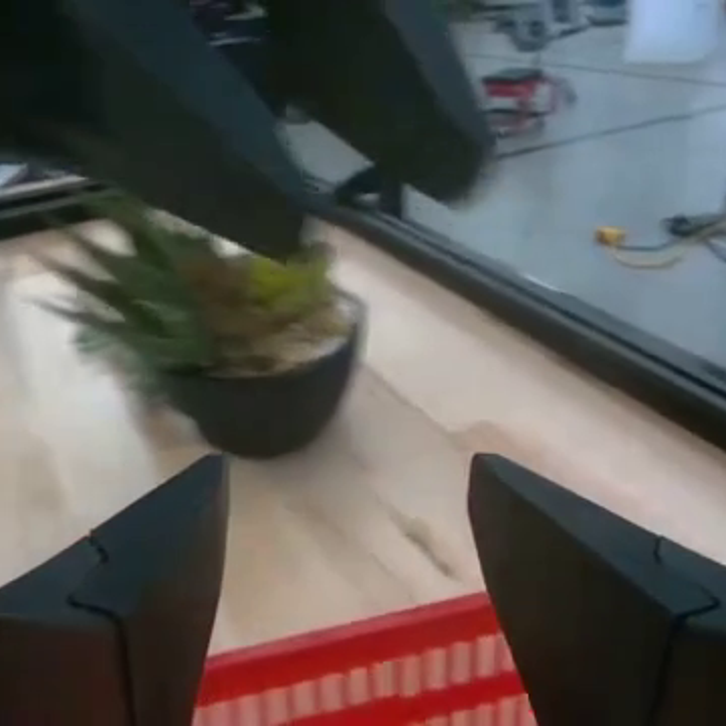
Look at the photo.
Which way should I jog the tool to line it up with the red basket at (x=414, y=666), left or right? Right
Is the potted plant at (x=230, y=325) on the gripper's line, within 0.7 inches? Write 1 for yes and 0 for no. 0
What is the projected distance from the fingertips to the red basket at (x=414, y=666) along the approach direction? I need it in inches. 1.4 inches
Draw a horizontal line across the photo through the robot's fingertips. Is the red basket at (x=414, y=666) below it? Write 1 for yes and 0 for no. 1
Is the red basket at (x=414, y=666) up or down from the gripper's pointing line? Down
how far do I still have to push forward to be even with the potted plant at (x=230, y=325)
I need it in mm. 160 millimeters
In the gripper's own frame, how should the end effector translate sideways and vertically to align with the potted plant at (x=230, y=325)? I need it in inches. 1.3 inches to the left; 0.9 inches down
